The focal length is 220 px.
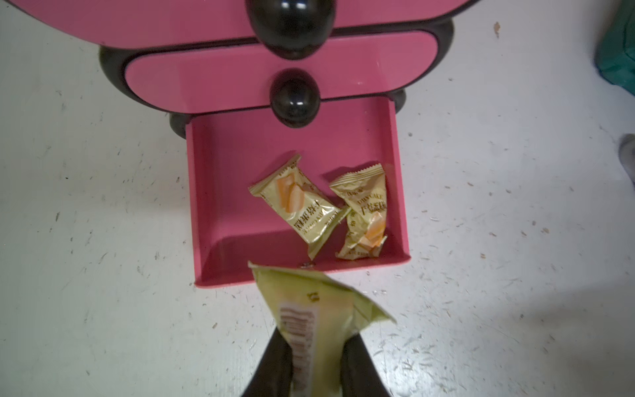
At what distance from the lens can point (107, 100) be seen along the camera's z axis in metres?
0.218

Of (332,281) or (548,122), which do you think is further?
(548,122)

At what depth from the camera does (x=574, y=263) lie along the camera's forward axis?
0.230 m

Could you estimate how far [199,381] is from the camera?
195mm

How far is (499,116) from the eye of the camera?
0.244 m

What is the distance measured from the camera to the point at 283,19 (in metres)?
0.071

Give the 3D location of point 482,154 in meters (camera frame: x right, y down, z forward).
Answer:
(0.177, -0.043, 0.237)

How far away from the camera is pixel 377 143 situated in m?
0.210

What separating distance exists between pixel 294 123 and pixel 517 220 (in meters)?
0.252

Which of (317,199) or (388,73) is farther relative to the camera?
(317,199)

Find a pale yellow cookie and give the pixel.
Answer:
[309, 309]

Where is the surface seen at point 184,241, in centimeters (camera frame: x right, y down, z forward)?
(-12.5, 3.8, 20.8)

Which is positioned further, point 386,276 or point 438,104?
point 438,104

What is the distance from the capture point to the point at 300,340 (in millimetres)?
72

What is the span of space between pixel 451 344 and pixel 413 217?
11.7 centimetres

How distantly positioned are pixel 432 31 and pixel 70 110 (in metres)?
0.315

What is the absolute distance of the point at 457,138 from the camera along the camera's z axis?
0.780 ft

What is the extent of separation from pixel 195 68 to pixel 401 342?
0.256 metres
